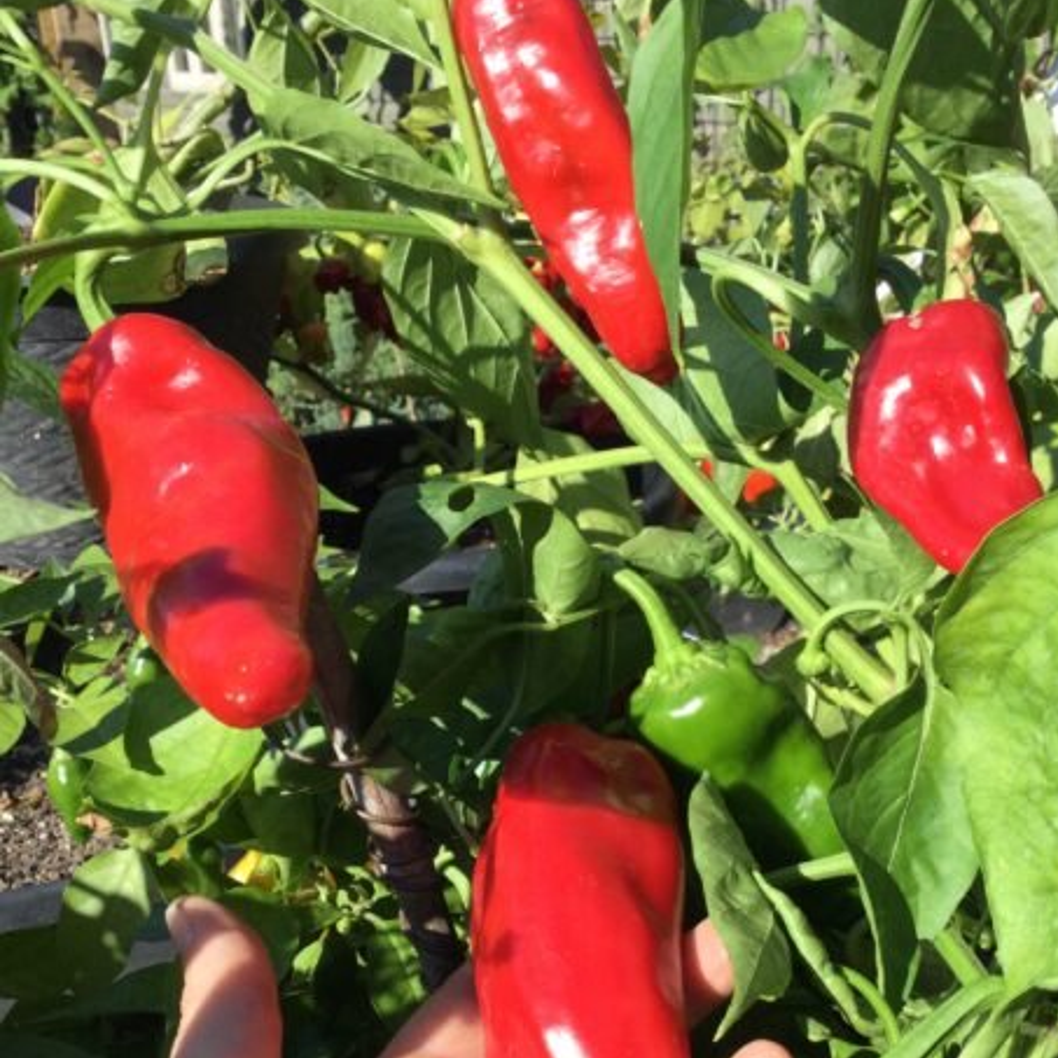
depth at the ripe red pepper at [585, 1007] = 59.2 cm
